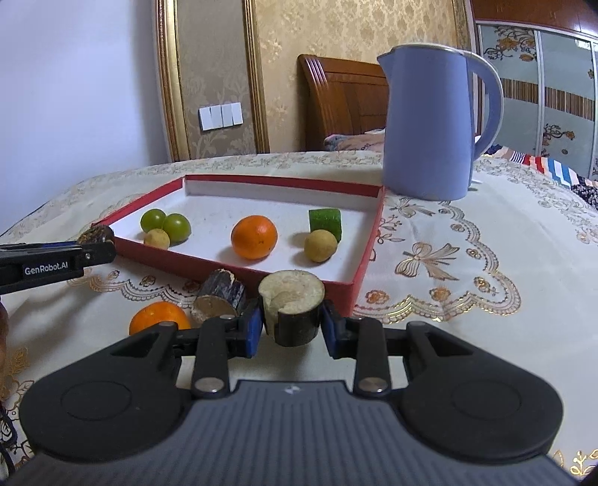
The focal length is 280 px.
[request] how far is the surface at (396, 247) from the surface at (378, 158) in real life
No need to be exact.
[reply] approximately 372mm
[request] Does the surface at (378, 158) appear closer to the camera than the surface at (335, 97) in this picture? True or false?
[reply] true
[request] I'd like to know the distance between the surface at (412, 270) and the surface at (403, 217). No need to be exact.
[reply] approximately 108mm
